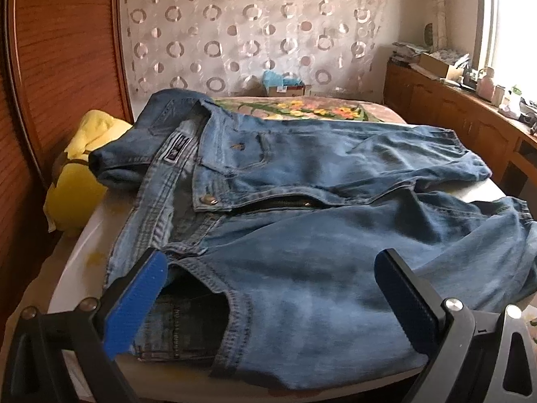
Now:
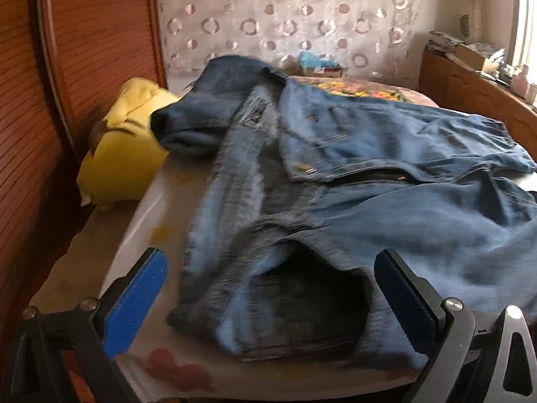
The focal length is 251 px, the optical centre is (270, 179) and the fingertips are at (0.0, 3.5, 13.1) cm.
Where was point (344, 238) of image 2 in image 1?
[221, 264]
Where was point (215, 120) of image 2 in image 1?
[139, 158]
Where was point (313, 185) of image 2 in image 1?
[215, 215]
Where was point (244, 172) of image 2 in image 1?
[159, 204]
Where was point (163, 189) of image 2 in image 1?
[101, 219]
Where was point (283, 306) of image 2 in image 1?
[172, 320]
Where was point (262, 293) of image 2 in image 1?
[156, 309]
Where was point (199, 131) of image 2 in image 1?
[126, 169]
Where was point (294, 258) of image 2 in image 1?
[180, 280]
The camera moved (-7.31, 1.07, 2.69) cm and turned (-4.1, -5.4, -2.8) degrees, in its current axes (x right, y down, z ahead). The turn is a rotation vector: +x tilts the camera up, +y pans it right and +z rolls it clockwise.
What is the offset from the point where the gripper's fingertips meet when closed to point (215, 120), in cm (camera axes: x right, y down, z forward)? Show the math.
In image 1: (139, 158)
Lens distortion: too large to triangulate
Depth by eye ~ 26.4 cm
Right of the camera ~ -6.0 cm
Down from the camera ~ -6.4 cm
Offset = (right, down, depth) - fingertips = (-6.0, -6.4, 26.4) - (0.0, 3.5, 13.1) = (-6.0, -9.9, 13.3) cm
Between the fingers? no
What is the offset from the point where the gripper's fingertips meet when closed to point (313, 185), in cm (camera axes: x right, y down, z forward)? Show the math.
In image 1: (215, 215)
Lens distortion: small
Without the rotation = (215, 215) rotated by (4.1, 5.4, 2.8) degrees = (238, 194)
Disparity in x = 238 - 313 = -75 px
Pixels from centre = 238 - 270 = -32 px
Depth = (focal length * move right - pixels from centre * move ahead) / disparity = (251 * (-7.31) - (-32) * 2.69) / (-75) = (-1834.81 - (-86.08)) / (-75) = -1748.73 / (-75) = 23.3 cm
Right of the camera = (x - centre x) * depth / focal length = (313 - 270) * 23.3 / 251 = 4.0 cm
Down from the camera = (y - centre y) * depth / focal length = (185 - 179) * 23.3 / 251 = 0.6 cm
Offset = (right, down, depth) - fingertips = (4.0, 0.6, 23.3) - (0.0, 3.5, 13.1) = (4.0, -2.9, 10.2) cm
Between the fingers? no
